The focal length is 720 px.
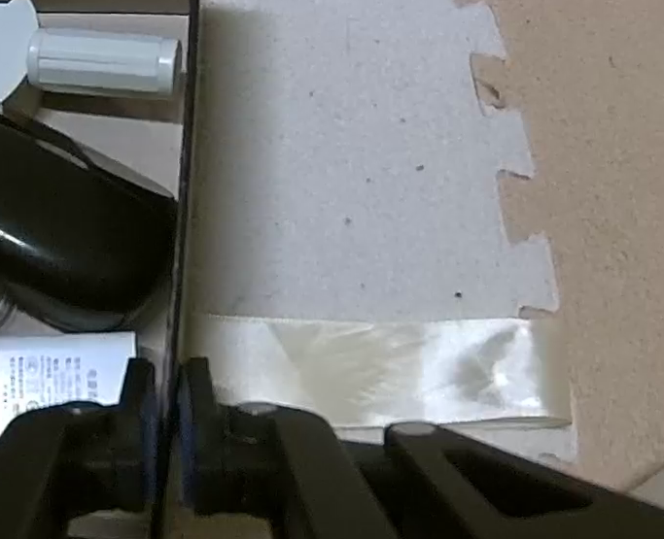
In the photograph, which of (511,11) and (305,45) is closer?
(305,45)

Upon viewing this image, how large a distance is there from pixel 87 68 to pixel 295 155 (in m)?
0.071

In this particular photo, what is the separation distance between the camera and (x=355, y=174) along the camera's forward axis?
0.759 ft

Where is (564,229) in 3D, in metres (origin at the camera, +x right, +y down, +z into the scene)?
(0.080, -0.012, 0.238)

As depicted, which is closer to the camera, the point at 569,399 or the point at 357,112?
the point at 569,399

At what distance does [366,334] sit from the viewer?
0.214m

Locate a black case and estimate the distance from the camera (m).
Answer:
(40, 223), 0.168 m

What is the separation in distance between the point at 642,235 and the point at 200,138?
0.519 ft

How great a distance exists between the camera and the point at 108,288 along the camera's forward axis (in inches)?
6.80

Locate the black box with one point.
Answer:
(192,68)

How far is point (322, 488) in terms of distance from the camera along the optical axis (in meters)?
0.075

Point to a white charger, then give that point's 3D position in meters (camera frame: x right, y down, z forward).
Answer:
(40, 379), at (-0.072, 0.029, 0.171)

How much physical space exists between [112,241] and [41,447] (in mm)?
104

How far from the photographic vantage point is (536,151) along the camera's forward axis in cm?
24.6

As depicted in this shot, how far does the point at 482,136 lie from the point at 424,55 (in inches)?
1.42

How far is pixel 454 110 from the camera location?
24.5cm

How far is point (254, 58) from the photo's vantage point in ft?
0.783

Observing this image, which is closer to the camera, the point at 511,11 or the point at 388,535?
the point at 388,535

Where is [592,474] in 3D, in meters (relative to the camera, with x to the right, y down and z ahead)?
(0.085, 0.065, 0.215)

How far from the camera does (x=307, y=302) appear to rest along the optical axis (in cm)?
21.6
